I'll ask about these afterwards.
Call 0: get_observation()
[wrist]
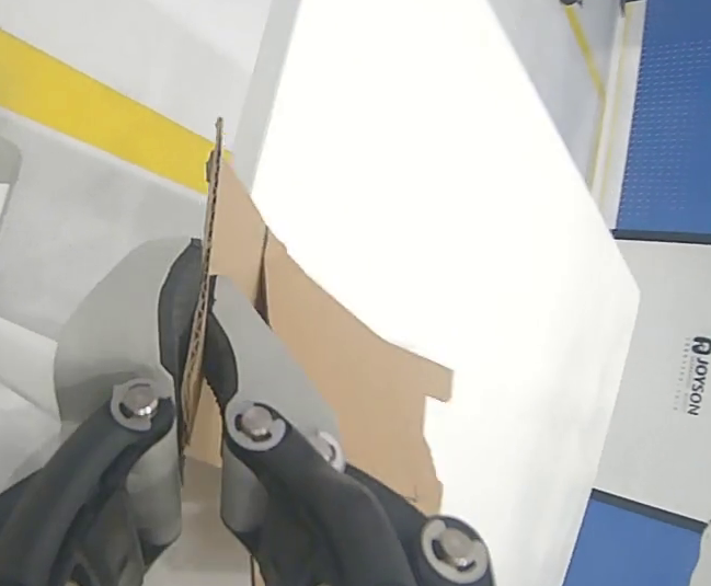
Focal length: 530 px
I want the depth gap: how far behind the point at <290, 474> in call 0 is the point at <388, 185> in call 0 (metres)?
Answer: 0.168
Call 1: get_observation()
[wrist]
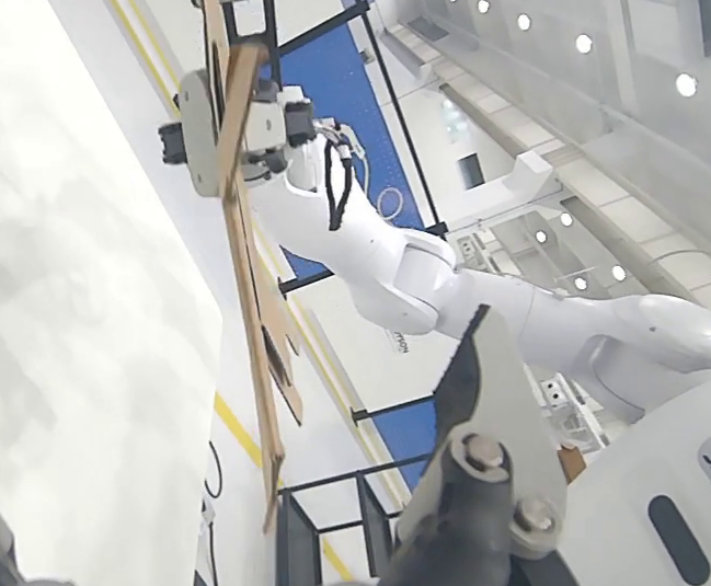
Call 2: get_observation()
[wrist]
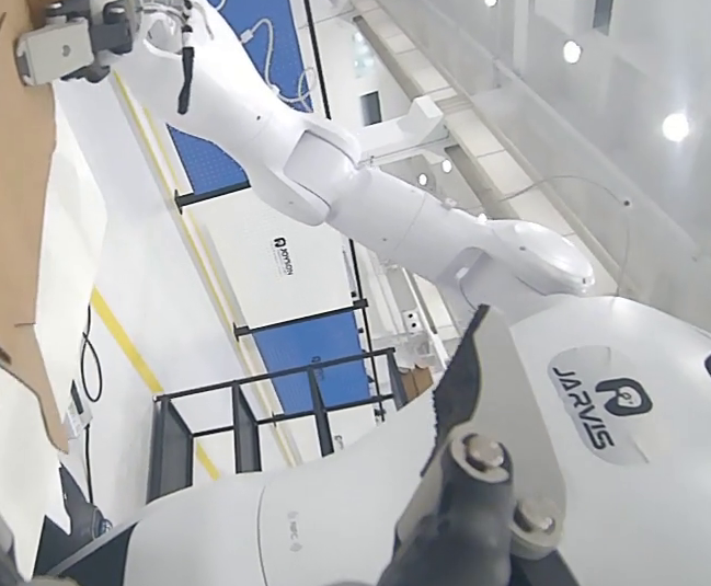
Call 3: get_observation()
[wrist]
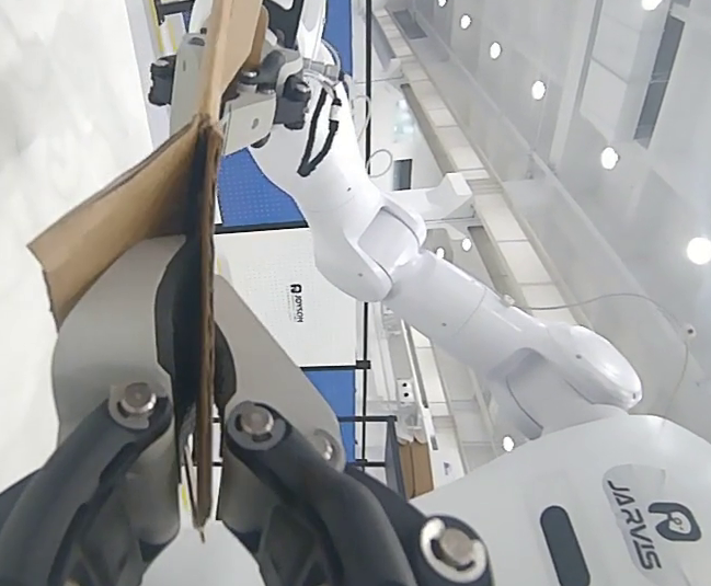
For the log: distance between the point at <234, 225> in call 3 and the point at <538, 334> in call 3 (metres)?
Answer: 3.105
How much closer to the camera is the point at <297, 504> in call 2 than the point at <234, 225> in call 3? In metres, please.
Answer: 3.020
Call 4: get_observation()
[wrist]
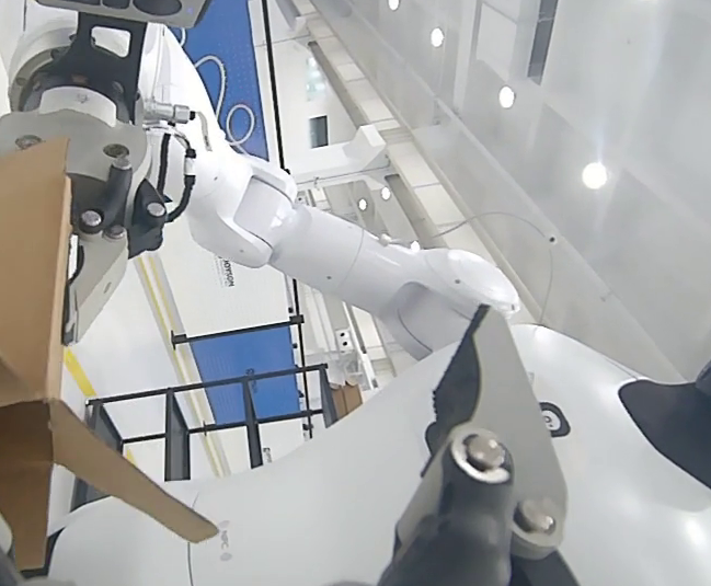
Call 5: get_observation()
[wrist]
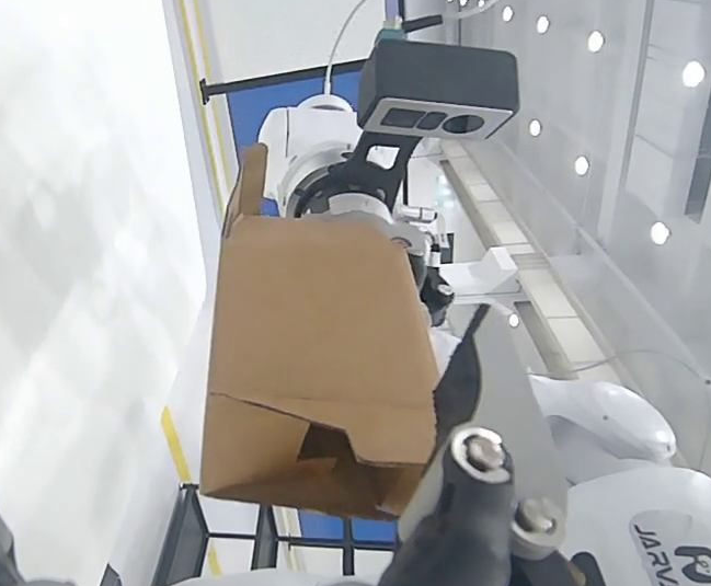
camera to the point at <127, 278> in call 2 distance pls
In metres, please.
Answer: 2.326
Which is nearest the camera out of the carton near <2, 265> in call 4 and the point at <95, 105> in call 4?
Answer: carton near <2, 265> in call 4
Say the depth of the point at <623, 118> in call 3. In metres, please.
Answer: 4.937
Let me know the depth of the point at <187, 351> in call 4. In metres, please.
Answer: 3.949
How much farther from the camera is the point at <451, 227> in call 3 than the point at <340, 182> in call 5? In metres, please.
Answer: 6.130
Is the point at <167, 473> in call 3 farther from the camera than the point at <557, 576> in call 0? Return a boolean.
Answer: False
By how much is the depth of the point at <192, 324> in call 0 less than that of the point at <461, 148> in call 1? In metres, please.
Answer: 6.267
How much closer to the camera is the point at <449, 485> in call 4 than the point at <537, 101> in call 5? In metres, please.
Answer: 6.292
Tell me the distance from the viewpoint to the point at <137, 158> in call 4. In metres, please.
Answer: 0.225
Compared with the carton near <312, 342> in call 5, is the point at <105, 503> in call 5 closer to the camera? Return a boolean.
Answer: False
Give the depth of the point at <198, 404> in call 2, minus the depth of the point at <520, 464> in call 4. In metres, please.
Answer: 2.550
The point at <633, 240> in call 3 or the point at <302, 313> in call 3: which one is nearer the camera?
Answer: point at <302, 313> in call 3
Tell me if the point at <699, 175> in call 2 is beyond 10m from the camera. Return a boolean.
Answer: False
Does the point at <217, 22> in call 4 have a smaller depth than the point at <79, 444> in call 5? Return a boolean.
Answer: False
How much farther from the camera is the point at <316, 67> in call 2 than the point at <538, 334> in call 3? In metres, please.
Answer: 2.352
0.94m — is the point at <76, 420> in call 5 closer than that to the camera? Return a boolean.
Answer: True
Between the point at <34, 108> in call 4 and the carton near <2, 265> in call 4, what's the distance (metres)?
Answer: 0.135
